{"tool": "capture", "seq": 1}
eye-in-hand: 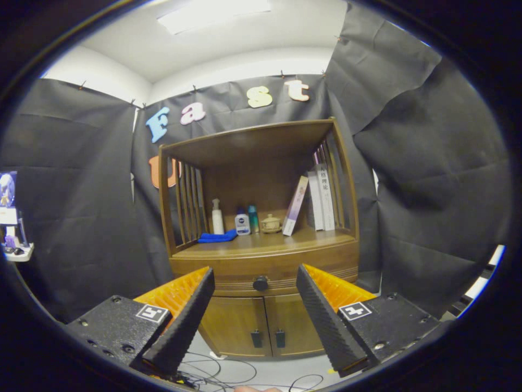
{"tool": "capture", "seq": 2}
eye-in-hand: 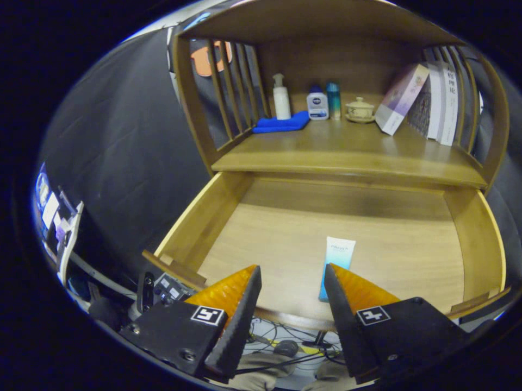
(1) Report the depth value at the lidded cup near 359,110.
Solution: I'd say 351 mm.
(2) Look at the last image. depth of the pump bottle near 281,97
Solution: Somewhere near 438 mm.
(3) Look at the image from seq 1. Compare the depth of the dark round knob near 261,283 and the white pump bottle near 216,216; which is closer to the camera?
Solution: the dark round knob
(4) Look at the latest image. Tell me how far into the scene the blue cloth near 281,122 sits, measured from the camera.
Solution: Somewhere near 421 mm.
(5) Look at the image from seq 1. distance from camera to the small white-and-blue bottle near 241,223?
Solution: Somewhere near 940 mm.
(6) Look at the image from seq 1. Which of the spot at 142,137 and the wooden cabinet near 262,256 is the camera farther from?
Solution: The more distant is the spot at 142,137.
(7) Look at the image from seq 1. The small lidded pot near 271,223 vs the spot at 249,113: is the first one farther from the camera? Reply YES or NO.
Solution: NO
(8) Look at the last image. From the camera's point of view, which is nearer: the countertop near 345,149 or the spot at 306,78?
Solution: The countertop near 345,149 is closer.
